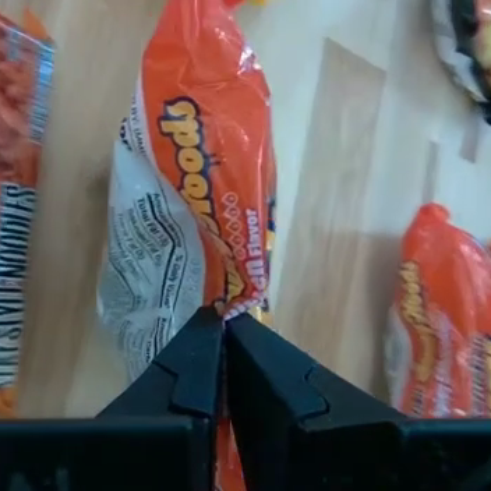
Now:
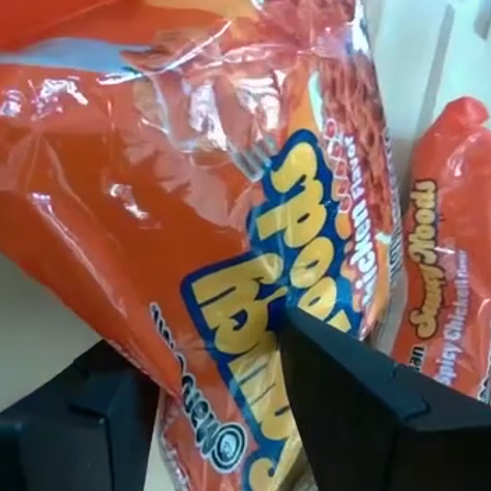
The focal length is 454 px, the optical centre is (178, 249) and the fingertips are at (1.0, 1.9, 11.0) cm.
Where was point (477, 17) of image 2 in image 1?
[462, 148]
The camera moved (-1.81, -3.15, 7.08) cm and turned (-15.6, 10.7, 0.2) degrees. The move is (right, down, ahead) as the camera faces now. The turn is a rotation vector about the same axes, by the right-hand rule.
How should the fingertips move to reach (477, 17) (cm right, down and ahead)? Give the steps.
Same point in image 1: (462, 148)
Lens distortion: small
With the camera's turn undone = (462, 148) rotated by (15.6, -10.7, -0.2) degrees = (376, 23)
Shift in x = 376 − 477 = -101 px
Pixels from centre = 376 − 178 = 198 px
Depth = (focal length × move right − pixels from centre × move ahead) ÷ shift = (454 × (-1.81) − 198 × 7.08) ÷ (-101) = (-821.74 − 1401.84) ÷ (-101) = -2223.58 ÷ (-101) = 22.0 cm
Right of the camera ≈ 14.8 cm
Down from the camera ≈ -11.5 cm
From the fingertips = (right, down, depth) − fingertips = (14.8, -11.5, 22.0) − (1.0, 1.9, 11.0) = (13.8, -13.4, 11.0) cm
Between the fingers? no
